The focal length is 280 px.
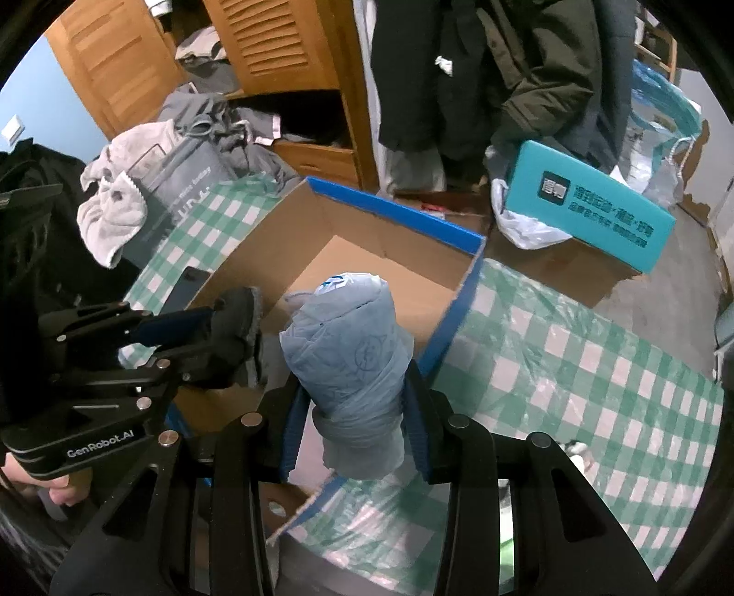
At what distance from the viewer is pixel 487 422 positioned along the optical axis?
0.840 ft

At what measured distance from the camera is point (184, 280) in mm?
443

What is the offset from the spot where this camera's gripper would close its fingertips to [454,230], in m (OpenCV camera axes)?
(0.084, -0.093, 0.099)

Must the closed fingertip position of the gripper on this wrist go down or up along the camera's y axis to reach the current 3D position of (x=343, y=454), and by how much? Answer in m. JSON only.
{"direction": "down", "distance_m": 0.029}

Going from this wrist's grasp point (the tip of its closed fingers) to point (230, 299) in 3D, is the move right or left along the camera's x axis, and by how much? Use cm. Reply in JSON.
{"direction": "left", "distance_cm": 7.1}

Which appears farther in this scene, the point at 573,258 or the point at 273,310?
the point at 573,258

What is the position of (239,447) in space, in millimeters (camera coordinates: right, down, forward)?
(-31, 40, 63)

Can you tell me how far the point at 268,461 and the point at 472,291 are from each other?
24.9 centimetres

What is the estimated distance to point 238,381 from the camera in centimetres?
14.5

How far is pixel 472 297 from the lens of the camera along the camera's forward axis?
0.934 feet

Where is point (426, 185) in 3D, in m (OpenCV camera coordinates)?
(0.209, -0.326, 0.771)

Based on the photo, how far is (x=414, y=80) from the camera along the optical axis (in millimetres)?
394

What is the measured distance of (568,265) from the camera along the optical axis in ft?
1.517

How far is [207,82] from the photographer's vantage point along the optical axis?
0.747m

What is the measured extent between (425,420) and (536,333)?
28.2cm

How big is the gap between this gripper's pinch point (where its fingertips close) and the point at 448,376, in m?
0.183

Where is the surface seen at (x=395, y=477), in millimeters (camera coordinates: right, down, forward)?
(40, 180, 240)

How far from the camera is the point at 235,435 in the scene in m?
0.068

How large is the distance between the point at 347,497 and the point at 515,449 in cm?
24.0

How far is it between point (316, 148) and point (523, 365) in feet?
2.718

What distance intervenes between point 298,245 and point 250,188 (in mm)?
308

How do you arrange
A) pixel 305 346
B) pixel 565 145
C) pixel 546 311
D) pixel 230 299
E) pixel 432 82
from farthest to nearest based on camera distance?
pixel 432 82, pixel 565 145, pixel 546 311, pixel 230 299, pixel 305 346

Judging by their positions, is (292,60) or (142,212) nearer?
(142,212)

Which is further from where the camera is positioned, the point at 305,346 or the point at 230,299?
the point at 230,299

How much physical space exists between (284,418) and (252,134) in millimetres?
1048

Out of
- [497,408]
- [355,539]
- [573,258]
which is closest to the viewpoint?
[355,539]

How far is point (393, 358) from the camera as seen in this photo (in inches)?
3.92
